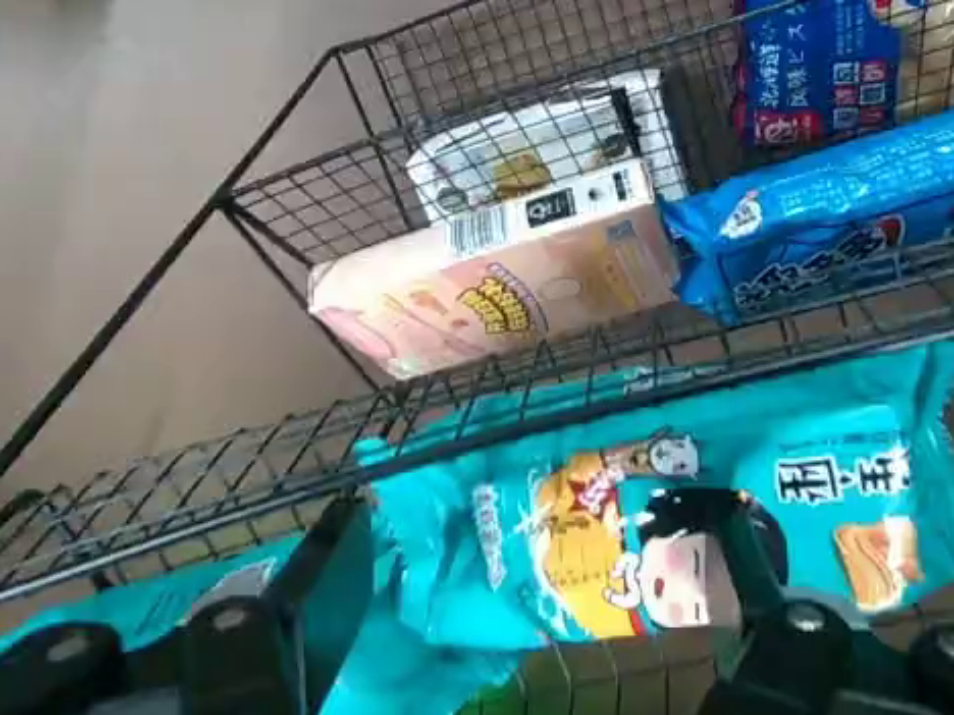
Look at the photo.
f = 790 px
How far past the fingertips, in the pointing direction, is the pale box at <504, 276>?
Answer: 18.2 centimetres
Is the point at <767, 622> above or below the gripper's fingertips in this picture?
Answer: below
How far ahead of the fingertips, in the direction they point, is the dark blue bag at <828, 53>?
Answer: 28.3 centimetres
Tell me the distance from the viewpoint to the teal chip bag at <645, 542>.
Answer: 15.3 centimetres
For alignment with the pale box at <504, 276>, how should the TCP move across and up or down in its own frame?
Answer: 2.6 centimetres left and 2.2 centimetres up
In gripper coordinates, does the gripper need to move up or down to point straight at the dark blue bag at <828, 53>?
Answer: up
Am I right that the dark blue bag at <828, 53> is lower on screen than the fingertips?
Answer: no
